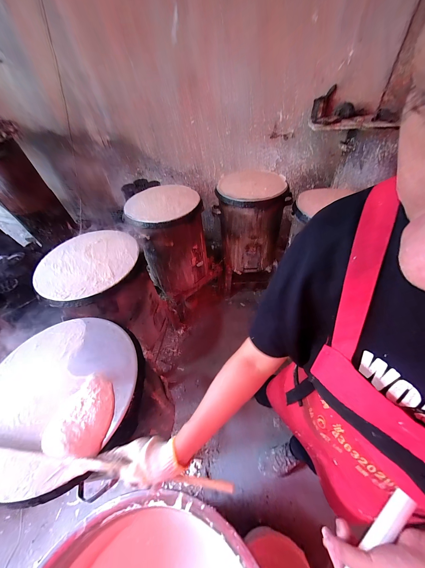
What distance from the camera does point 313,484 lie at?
3.126ft

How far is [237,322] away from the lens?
1.621 m

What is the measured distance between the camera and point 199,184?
1.885m

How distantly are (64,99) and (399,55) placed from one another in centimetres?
205.2

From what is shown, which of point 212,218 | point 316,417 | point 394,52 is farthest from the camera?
point 212,218

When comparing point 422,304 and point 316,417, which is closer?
point 422,304

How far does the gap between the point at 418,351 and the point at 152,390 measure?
25.31 inches

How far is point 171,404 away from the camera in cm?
83.2

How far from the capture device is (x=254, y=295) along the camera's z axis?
1.723m

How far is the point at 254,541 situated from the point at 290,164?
2.093 metres

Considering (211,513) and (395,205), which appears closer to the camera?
(395,205)

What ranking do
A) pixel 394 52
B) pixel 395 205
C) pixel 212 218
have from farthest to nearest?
pixel 212 218 → pixel 394 52 → pixel 395 205

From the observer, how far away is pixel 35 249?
1.582 m

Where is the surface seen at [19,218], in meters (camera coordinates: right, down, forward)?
(-1.606, -0.547, 1.758)

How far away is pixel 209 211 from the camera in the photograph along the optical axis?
1986mm

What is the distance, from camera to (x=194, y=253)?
1.187m

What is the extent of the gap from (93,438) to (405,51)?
2.251 m

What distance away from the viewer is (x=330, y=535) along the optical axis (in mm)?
282

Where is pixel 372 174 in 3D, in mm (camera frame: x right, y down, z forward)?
(944, -643, 1247)

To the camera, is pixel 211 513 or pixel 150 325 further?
pixel 150 325

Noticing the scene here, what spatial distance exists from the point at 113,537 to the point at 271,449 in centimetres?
77.8

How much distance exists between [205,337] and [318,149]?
1.612m

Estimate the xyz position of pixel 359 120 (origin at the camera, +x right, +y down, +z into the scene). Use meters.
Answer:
(0.799, -0.888, 1.147)
